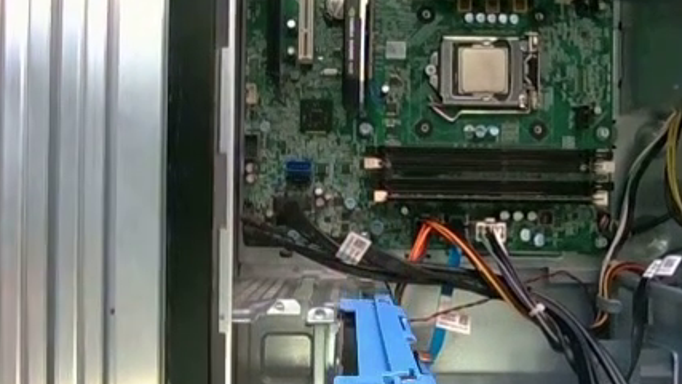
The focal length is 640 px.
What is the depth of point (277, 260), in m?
0.423
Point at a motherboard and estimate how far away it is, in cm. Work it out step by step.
Location: (430, 40)
Endpoints: (245, 64), (612, 69)
Size in the image = √((612 − 245)² + (69 − 64)²) = 367 px
Actual size ≈ 24.2 cm
Distance = focal length × actual size / size in the image = 640 × 24.2 / 367 = 42.2 cm
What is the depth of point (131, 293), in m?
0.438
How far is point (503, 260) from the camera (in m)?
0.372
